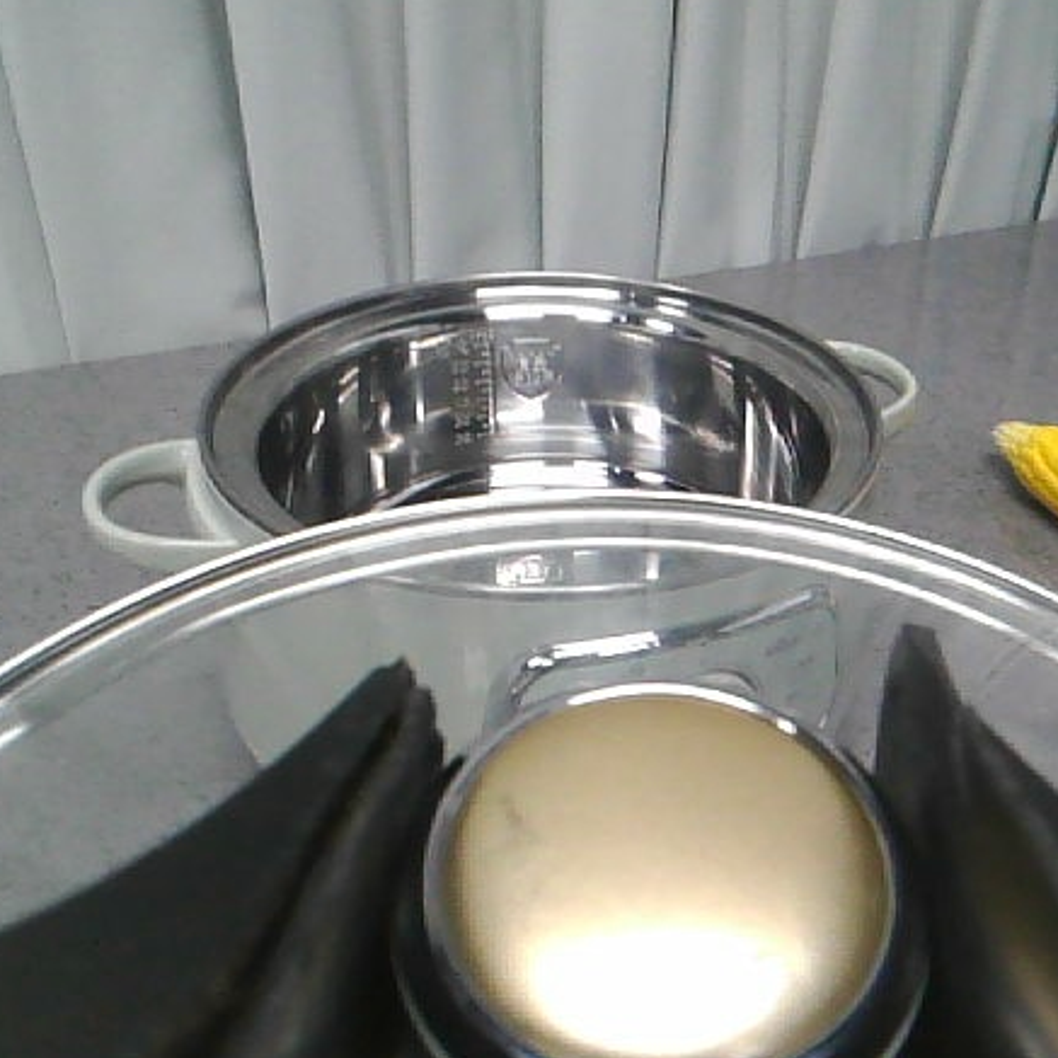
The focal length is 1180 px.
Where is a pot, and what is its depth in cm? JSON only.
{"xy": [490, 381], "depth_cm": 52.3}
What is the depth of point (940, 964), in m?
0.093
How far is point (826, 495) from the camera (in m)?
0.384
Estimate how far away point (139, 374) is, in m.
0.711
